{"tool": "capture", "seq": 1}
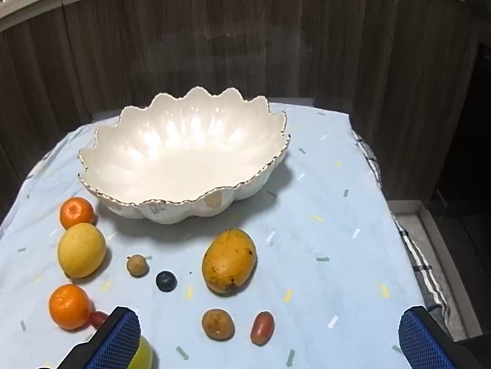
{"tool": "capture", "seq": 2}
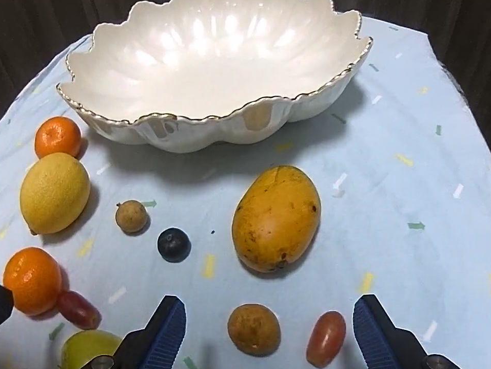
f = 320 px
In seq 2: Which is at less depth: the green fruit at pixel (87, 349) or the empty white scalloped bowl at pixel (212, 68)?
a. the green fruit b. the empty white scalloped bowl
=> a.
